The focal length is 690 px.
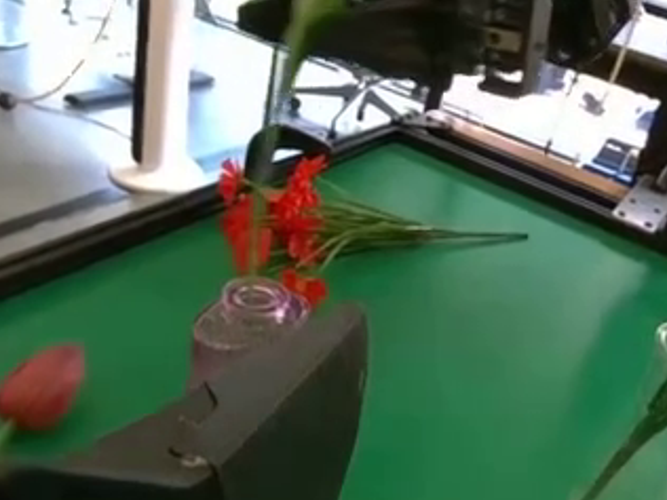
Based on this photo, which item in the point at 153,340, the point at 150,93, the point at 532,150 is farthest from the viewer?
the point at 150,93

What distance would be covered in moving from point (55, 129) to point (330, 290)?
250.5 cm

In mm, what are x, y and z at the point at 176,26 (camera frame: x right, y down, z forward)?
(-475, -699, 2235)

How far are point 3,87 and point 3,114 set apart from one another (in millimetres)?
273

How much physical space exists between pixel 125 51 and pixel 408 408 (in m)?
3.500

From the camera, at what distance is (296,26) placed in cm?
32.8

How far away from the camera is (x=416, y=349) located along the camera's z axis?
19.13 inches

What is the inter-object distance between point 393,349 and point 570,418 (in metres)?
0.131

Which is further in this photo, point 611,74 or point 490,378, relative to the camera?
point 611,74

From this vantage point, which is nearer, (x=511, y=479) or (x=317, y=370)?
(x=317, y=370)

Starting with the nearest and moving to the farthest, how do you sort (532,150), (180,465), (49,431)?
(180,465) → (49,431) → (532,150)

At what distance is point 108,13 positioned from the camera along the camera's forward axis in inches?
154.51

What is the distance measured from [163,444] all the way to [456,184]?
0.709 metres

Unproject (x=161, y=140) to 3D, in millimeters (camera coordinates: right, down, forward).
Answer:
(-559, -372, 2436)

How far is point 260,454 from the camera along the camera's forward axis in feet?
0.234

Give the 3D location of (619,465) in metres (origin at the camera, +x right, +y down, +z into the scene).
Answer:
(0.140, 0.106, 0.319)

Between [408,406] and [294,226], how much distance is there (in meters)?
0.184

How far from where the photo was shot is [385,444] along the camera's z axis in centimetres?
40.4

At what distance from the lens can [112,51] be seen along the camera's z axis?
11.885ft

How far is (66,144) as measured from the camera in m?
2.683

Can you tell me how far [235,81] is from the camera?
11.652ft

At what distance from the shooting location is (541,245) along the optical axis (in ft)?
2.163

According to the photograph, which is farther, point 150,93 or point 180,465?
point 150,93
